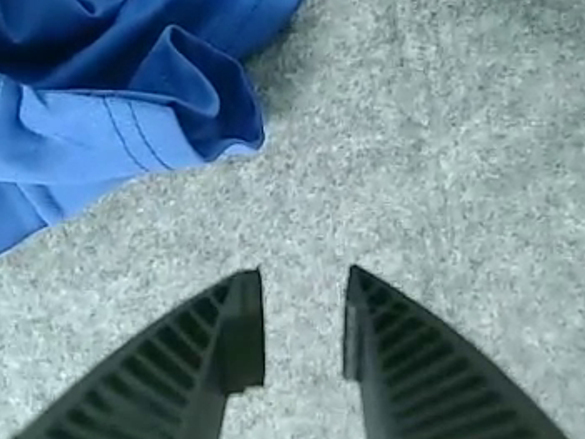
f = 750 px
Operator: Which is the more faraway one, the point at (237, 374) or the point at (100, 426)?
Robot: point at (237, 374)
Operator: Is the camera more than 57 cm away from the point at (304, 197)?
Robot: no
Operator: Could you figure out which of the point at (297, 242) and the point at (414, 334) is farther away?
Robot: point at (297, 242)
